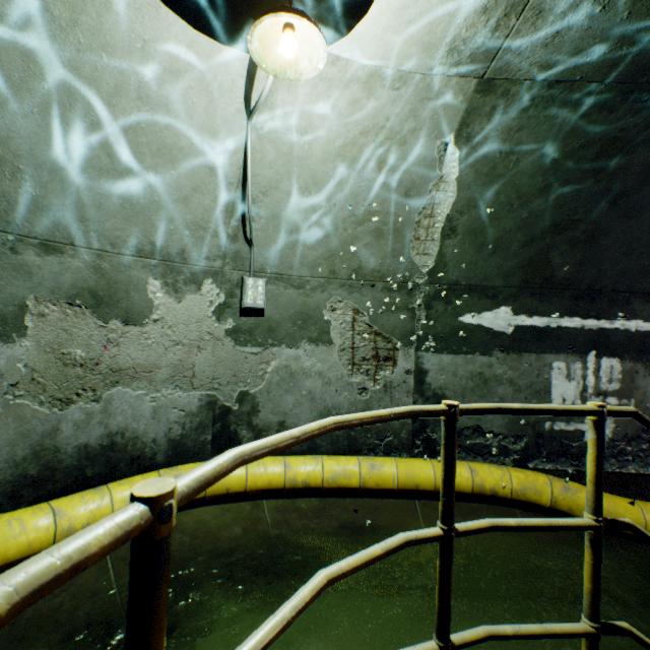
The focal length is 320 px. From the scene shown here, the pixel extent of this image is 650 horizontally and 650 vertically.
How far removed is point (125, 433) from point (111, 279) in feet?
5.53

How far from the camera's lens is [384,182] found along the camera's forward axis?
3867mm

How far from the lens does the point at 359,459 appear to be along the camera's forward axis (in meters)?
4.26

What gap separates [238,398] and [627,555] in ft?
15.8

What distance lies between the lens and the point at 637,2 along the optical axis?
2.12m

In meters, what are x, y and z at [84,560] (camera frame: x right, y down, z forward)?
(-0.31, 0.30, 0.42)

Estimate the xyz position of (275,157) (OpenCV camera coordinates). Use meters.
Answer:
(-0.54, -1.82, 3.54)

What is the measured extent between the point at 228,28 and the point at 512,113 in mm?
2696

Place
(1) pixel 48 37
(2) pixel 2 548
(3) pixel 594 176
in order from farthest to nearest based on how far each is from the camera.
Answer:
(3) pixel 594 176 > (2) pixel 2 548 > (1) pixel 48 37

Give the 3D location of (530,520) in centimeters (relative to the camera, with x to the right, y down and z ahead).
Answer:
(90, 85, 142)

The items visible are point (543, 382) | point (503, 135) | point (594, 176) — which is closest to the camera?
point (503, 135)

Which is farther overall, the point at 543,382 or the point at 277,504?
the point at 543,382

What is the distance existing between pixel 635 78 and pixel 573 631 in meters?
3.95

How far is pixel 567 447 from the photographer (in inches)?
181

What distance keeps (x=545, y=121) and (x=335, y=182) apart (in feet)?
7.22

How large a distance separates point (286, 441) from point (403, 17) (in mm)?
2922

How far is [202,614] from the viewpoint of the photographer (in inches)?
106

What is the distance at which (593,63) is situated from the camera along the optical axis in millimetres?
2592

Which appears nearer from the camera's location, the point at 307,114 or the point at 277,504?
the point at 307,114

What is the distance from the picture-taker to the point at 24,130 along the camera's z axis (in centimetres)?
255

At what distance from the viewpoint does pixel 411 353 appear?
15.1 ft

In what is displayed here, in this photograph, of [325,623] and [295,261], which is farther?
[295,261]

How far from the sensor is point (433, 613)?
2943mm
